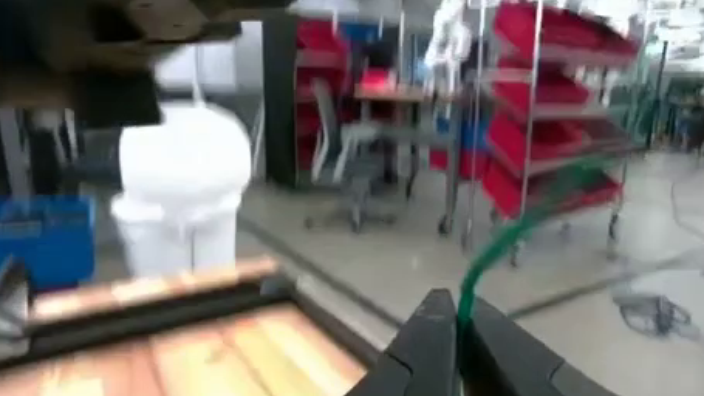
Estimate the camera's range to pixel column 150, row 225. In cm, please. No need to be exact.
It's about 185 cm away.
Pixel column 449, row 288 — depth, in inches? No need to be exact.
I'd estimate 103 in.
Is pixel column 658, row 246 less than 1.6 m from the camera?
no
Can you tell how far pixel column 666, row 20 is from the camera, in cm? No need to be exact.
Depth: 466 cm.
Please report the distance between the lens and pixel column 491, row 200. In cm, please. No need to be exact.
It's roughly 319 cm from the lens.
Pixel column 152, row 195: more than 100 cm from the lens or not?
yes
